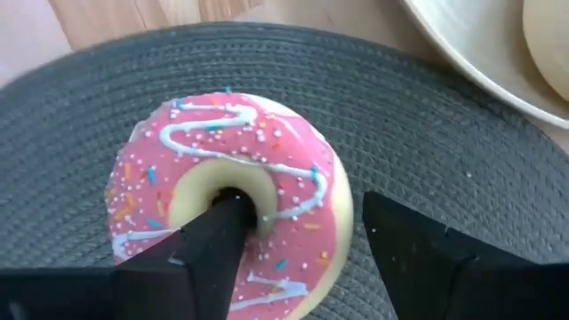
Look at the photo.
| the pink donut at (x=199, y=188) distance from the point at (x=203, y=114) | 0.028 metres |
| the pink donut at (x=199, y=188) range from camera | 0.111 metres |
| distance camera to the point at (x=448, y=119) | 0.110 metres |
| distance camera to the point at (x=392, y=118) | 0.111 metres |
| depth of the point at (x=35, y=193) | 0.118 metres |
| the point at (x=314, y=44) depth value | 0.112 metres |
